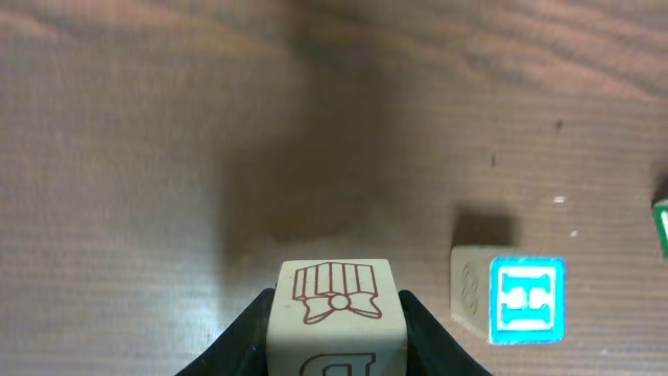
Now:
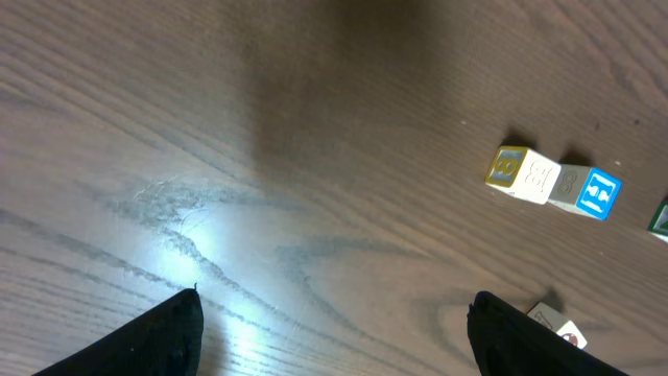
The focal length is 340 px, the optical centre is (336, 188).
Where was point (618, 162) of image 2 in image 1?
[559, 197]
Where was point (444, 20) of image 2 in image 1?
[135, 117]
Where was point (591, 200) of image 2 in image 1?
[517, 316]
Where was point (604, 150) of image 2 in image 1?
[525, 191]
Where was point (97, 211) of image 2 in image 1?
out of view
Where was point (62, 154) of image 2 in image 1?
out of view
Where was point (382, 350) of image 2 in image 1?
out of view
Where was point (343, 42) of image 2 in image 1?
out of view
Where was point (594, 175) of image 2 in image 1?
[503, 272]
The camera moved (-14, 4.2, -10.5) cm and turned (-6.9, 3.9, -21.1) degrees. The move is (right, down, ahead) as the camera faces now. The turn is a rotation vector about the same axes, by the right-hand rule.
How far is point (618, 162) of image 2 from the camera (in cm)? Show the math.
Match in image 1: (559, 197)
Lens distortion: small
With the camera's turn undone = (559, 197) rotated by (6.9, -3.9, 21.1) degrees = (516, 229)
Disparity in x = 516 − 618 = -102 px
Pixels from centre = 516 − 336 = 180 px
Depth = (focal length × move right − pixels from centre × move ahead) / disparity = (340 × (-14) − 180 × (-10.5)) / (-102) = (-4760 − (-1890)) / (-102) = -2870 / (-102) = 28.1 cm
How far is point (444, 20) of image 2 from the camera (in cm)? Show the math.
Match in image 1: (135, 117)
Lens distortion: small
With the camera's turn undone = (135, 117) rotated by (6.9, -3.9, 21.1) degrees = (143, -10)
Disparity in x = 143 − 444 = -301 px
Pixels from centre = 143 − 336 = -193 px
Depth = (focal length × move right − pixels from centre × move ahead) / disparity = (340 × (-14) − (-193) × (-10.5)) / (-301) = (-4760 − 2026.5) / (-301) = -6786.5 / (-301) = 22.5 cm
